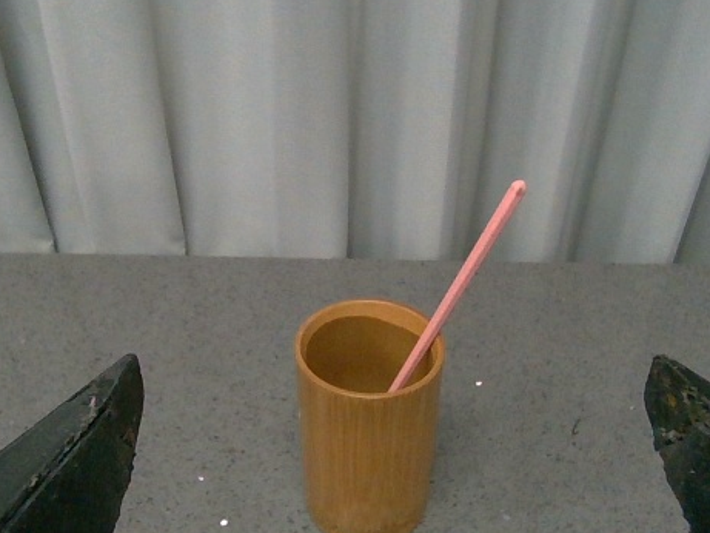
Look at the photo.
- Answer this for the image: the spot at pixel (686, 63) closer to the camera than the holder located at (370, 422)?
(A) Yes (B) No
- B
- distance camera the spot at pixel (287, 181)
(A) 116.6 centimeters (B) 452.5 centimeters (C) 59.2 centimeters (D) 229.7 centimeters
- C
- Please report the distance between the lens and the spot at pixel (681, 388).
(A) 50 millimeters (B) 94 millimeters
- B
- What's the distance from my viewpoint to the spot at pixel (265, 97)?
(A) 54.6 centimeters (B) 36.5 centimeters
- A
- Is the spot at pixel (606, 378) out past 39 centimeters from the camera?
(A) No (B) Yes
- B
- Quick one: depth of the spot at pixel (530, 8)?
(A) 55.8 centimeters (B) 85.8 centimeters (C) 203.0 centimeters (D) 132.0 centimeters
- A
